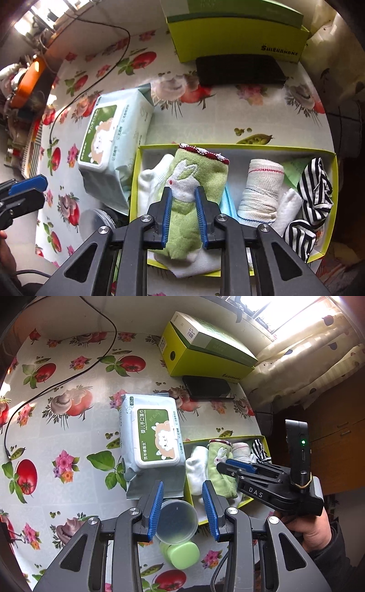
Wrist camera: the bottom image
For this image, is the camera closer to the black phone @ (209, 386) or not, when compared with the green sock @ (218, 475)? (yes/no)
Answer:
no
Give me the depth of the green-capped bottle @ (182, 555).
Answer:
16.7 centimeters
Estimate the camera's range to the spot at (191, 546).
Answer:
17.7 centimeters
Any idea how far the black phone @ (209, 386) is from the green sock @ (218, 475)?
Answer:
25.4 centimeters
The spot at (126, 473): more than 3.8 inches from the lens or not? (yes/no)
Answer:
yes
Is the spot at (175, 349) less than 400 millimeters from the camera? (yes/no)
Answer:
yes
